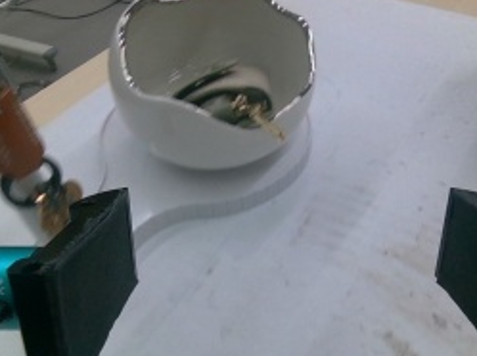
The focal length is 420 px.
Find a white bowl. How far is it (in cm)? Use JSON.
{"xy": [202, 23], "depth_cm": 30.0}
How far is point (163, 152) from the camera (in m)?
0.267
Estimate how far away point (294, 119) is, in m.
0.265
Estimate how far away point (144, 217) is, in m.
0.275
